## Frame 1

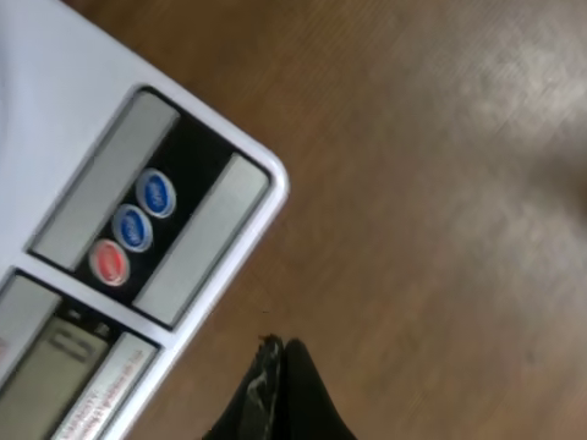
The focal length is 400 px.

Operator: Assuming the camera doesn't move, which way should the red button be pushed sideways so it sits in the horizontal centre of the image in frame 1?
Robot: right
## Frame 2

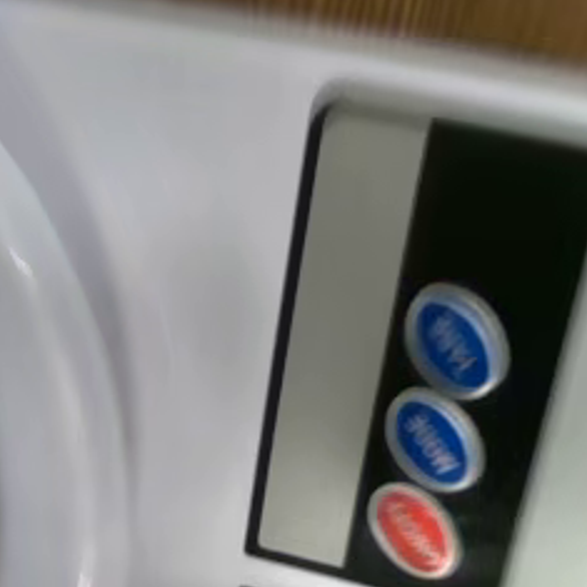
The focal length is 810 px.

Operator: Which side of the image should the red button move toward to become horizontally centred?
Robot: left
